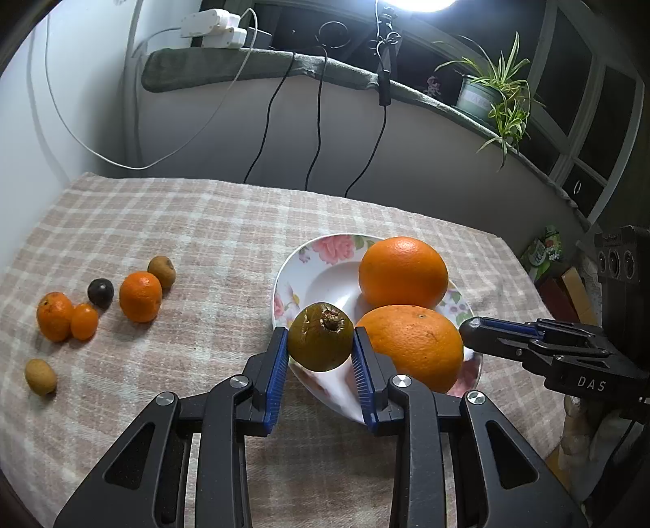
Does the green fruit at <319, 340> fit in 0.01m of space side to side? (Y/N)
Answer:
N
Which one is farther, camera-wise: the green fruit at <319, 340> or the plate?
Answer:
the plate
